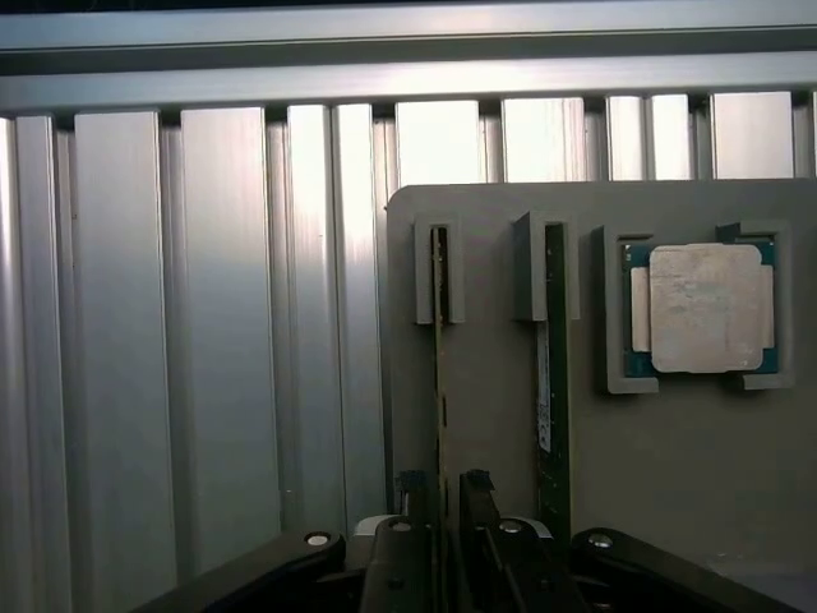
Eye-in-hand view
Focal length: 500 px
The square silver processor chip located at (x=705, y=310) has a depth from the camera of 16.7 cm.
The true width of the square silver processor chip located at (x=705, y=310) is 4.0 cm.
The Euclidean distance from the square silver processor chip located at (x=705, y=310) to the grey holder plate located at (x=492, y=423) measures 8.1 cm.
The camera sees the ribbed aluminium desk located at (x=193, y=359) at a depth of 18.6 cm.
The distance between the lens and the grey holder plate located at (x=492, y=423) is 18.0 cm.
